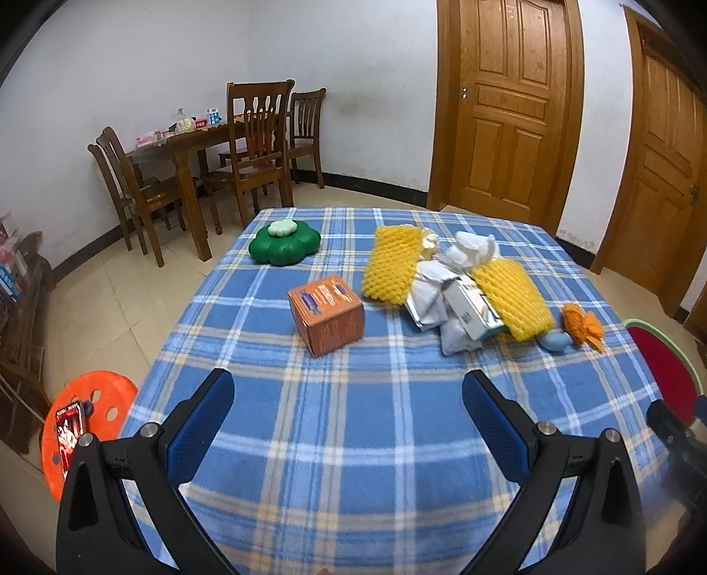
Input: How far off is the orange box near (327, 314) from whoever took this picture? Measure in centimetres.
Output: 20.6 cm
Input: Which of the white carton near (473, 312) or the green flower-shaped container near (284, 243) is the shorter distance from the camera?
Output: The white carton
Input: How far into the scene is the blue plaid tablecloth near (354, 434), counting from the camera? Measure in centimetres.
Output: 17.2 cm
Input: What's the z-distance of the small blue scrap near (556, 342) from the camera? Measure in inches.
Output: 8.1 in
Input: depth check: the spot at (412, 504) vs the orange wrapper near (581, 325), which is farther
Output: The orange wrapper near (581, 325)
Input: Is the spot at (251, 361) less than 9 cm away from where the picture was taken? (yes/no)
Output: No
